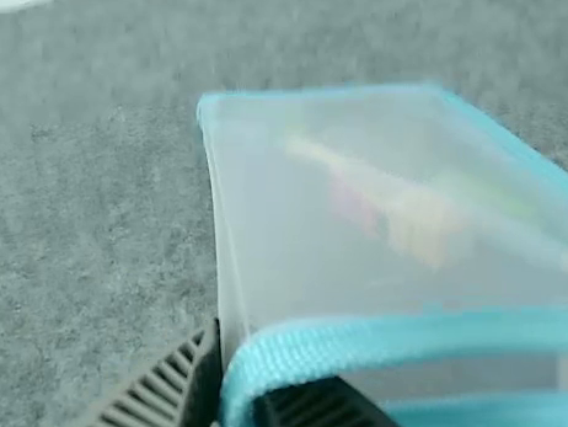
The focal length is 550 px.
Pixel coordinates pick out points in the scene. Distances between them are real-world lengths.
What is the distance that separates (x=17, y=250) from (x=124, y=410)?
0.614ft

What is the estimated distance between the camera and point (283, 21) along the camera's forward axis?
1.211ft

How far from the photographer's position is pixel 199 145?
0.292 metres

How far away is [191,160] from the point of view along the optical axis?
28.7 cm

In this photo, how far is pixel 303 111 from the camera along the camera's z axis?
29.2 centimetres

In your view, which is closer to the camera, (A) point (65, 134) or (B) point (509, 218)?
(B) point (509, 218)

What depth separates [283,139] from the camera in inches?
10.91

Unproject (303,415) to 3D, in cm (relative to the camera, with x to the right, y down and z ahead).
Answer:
(0.3, 3.5, 9.6)

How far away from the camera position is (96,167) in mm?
289

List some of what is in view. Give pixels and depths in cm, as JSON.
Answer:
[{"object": "pouch wall", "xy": [408, 229], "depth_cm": 23.8}]

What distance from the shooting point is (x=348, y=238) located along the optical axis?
0.237 meters

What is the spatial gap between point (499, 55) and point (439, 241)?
15.1cm

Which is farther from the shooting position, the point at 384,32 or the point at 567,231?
the point at 384,32

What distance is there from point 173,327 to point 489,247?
5.23 inches

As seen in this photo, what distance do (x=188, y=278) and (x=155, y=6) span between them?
0.235 meters

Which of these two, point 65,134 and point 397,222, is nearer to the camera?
point 397,222

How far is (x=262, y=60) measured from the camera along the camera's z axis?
0.342 meters

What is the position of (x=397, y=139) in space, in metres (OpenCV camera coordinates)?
(0.056, -0.036, 0.273)
